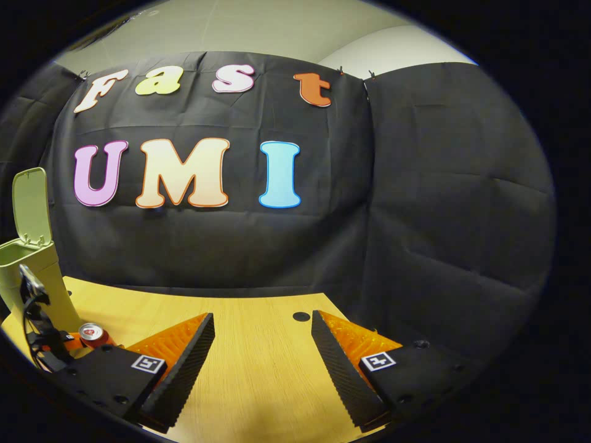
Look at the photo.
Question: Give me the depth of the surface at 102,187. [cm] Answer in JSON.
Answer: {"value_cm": 49.3}

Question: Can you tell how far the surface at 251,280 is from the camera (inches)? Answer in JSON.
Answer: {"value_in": 32.0}

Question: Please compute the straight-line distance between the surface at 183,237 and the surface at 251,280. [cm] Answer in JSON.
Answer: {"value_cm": 35.3}

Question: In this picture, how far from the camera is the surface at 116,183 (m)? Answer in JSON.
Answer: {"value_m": 0.522}

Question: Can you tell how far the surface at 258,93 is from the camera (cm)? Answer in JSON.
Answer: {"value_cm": 72.2}

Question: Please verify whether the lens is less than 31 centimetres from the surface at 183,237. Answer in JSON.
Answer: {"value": false}

